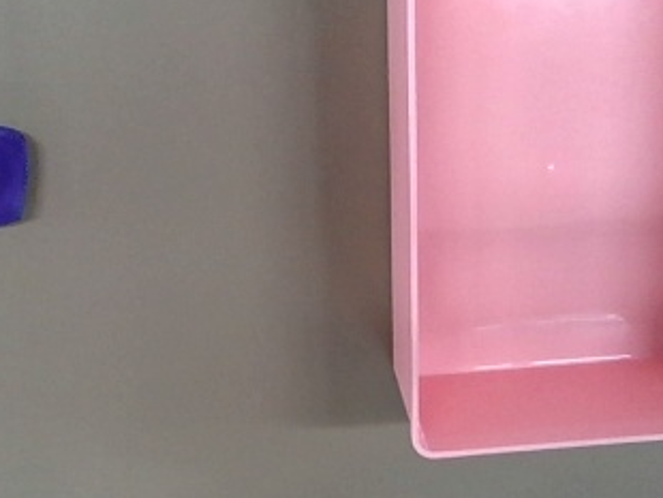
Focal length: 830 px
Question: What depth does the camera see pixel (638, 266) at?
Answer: The depth is 63.2 cm.

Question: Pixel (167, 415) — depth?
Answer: 61.6 cm from the camera.

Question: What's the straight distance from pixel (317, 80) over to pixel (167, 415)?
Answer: ~27.1 cm

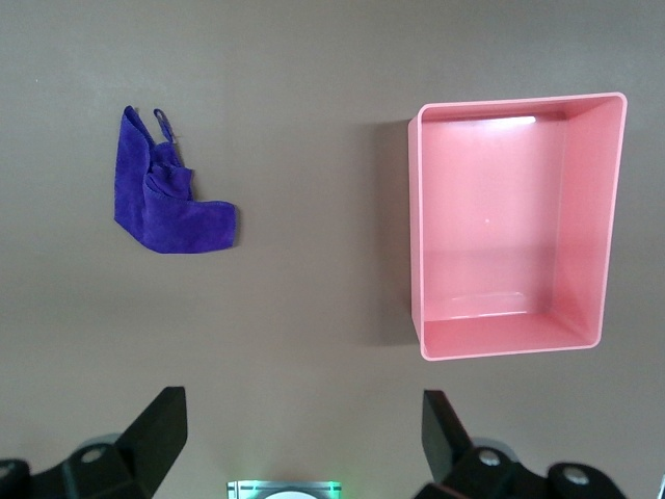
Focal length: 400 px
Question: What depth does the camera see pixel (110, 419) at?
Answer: The depth is 65.4 cm.

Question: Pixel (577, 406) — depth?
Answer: 67.3 cm from the camera.

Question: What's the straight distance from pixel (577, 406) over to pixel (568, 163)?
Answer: ~41.0 cm

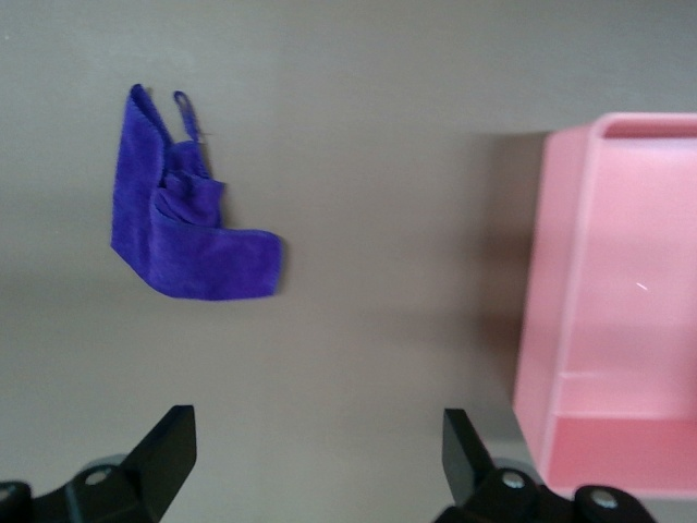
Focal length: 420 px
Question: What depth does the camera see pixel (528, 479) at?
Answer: The depth is 10.3 cm.

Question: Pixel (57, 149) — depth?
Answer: 39.8 cm from the camera.

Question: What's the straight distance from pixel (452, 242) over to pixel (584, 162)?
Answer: ~14.0 cm

